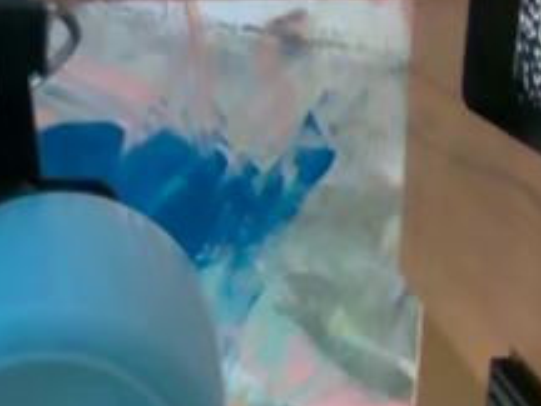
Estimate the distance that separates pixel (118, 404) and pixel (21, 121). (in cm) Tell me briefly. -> About 14.8 cm, straight-line.
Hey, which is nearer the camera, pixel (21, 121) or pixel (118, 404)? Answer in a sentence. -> It looks like pixel (118, 404) is nearer.
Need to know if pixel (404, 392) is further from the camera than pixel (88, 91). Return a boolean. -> true
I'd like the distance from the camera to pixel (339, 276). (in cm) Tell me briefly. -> Maybe 110.2 cm.
